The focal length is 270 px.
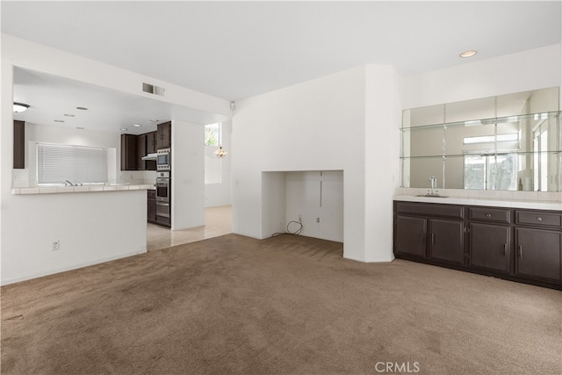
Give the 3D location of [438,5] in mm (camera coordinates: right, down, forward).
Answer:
(1479, -1706, 2500)

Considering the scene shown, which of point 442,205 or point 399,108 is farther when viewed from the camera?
point 399,108

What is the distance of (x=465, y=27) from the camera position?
2.86 metres

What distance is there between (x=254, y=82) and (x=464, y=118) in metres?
3.28

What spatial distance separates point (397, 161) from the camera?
4.22m

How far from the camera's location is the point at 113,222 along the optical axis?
3979mm

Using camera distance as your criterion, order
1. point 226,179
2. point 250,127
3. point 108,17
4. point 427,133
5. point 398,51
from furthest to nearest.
point 226,179
point 250,127
point 427,133
point 398,51
point 108,17

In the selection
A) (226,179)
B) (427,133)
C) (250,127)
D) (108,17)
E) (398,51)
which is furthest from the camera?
(226,179)

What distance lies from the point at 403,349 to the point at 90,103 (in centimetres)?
569

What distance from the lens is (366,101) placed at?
3.86 metres

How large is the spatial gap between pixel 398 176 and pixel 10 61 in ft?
17.3

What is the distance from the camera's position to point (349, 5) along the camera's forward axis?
2510 mm

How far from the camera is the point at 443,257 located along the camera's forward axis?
3.55 meters

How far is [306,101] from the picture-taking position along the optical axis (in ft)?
14.9

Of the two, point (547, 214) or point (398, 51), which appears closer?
point (547, 214)

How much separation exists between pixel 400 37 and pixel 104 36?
3417 mm

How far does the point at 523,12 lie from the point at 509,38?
0.54 meters

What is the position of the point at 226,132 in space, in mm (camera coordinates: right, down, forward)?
(-2319, -2375, 11438)

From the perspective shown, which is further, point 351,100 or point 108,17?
point 351,100

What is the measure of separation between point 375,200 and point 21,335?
3.97 metres

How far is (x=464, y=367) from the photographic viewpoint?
1.71 metres

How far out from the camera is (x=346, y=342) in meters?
1.97

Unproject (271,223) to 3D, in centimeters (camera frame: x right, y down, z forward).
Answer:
(-19, 75, 555)
